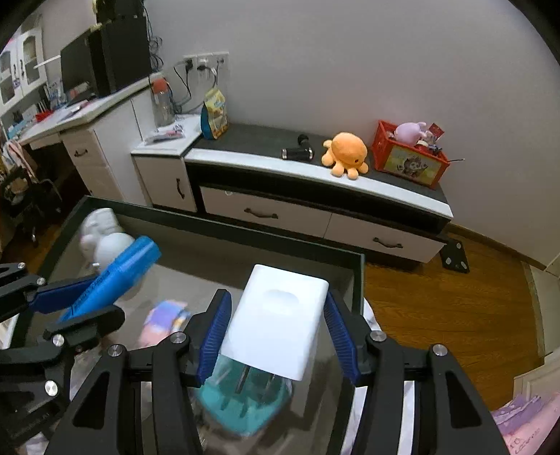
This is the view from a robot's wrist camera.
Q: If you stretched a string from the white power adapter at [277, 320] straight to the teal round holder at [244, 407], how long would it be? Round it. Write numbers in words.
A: seven centimetres
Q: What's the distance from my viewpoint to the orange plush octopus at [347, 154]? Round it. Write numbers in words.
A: seventy-eight centimetres
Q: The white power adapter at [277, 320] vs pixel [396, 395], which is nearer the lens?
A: pixel [396, 395]
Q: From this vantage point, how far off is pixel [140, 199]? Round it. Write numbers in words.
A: one hundred centimetres
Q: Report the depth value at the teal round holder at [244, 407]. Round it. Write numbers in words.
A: ten centimetres
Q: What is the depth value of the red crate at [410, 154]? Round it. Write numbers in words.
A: seventy-eight centimetres
